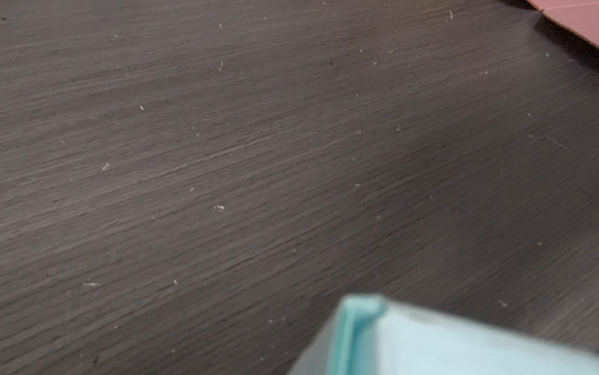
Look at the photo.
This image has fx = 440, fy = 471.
d(the spot at (172, 220), the spot at (228, 139)) (centimetres) = 6
further back: the spot at (343, 152) or the spot at (119, 347) = spot at (343, 152)
less depth (the spot at (139, 345) vs the spot at (189, 124)) = spot at (139, 345)
viewer distance to the spot at (172, 220) (centimetres) = 17
